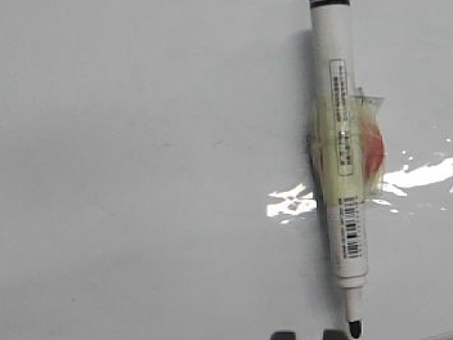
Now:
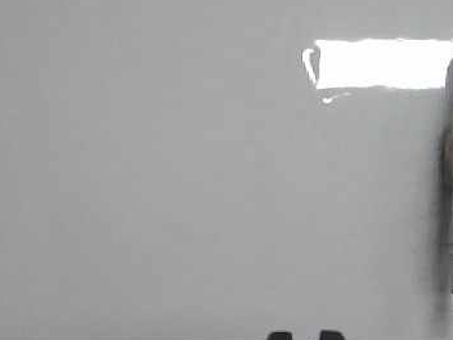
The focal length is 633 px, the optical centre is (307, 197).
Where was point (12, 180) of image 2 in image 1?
out of view
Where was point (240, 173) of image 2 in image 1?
[95, 241]
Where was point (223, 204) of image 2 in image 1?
[87, 280]
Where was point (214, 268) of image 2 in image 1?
out of view
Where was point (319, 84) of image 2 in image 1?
[155, 110]
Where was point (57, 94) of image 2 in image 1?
out of view
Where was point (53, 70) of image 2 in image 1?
out of view
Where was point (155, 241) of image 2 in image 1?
out of view
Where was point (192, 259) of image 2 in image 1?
out of view
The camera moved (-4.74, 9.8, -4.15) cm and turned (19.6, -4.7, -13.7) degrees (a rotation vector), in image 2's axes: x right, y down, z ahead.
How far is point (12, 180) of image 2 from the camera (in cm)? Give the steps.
Same point in image 1: out of view, so can't triangulate
Depth ≈ 28.4 cm
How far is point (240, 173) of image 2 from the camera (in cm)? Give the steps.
Same point in image 1: (95, 241)
Lens distortion: small
Corrected for the turn = (95, 241) rotated by (-19.6, 4.7, 13.7) degrees = (107, 417)
Parallax in y = 417 - 173 = 244 px
Pixels from centre = 417 - 197 = 220 px
Depth = (focal length * move down - pixels from centre * move ahead) / parallax = (633 * 9.8 - 220 * (-4.15)) / 244 = (6203.4 - (-913)) / 244 = 7116.4 / 244 = 29.2 cm
